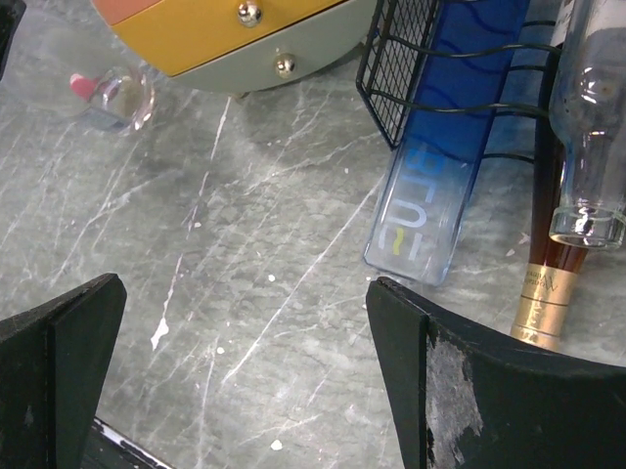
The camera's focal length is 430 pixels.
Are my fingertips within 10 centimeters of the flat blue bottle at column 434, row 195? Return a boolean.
false

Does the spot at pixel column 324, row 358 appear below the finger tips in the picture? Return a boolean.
true

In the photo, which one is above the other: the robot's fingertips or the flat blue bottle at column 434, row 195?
the flat blue bottle at column 434, row 195

